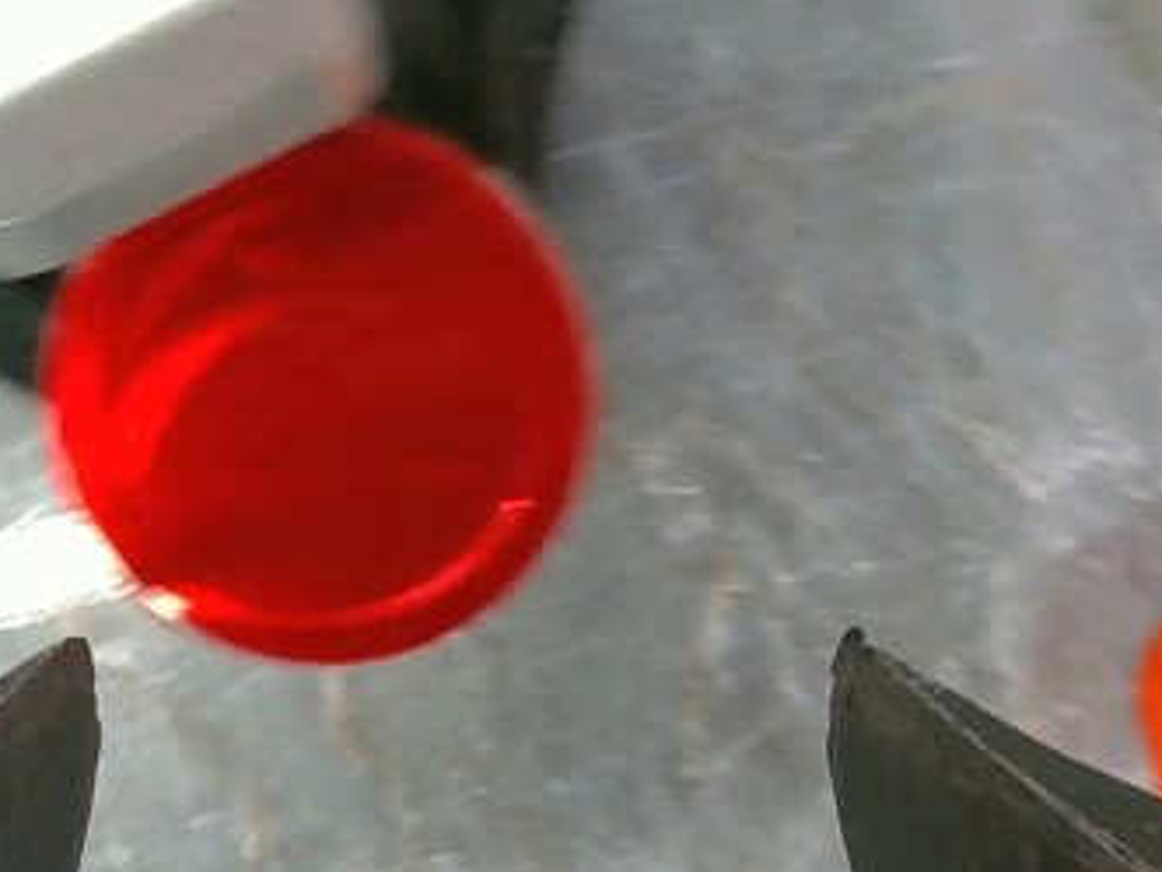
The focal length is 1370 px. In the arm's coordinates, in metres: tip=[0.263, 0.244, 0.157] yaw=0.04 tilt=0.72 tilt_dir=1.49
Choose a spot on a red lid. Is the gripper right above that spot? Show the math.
Red lid: pixel (320, 383)
Where the gripper would land: (398, 494)
Error right in the picture ≈ -0.015 m
Error up in the picture ≈ 0.033 m
Picture right, in the arm's axes = (cos(yaw), sin(yaw)) = (cos(0.04), sin(0.04)) = (0.999, 0.040)
Picture up, in the arm's axes = (-sin(yaw), cos(yaw)) = (-0.040, 0.999)
Move = error right * picture right + error up * picture up = -0.015 * (0.999, 0.040) + 0.033 * (-0.040, 0.999) = (-0.016, 0.032) m
Goal = tip + move = (0.263, 0.244) + (-0.016, 0.032) = (0.247, 0.276) m
Distance to move = sqrt((-0.016)^2 + 0.032^2) = 0.036 m
Lined up (within 0.02 m)? 0.036 >= 0.02, so no
